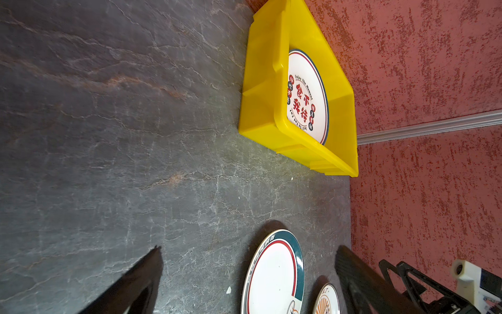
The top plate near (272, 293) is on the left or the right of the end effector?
right
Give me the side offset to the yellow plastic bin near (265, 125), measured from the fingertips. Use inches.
right: 0.9
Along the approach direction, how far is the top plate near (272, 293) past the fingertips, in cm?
11.3
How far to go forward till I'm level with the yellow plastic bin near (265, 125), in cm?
17.6
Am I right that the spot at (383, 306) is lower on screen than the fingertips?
yes
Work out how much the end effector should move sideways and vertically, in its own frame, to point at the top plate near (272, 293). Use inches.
right: 1.6, then down: 10.1
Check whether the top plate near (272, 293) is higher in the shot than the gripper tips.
no
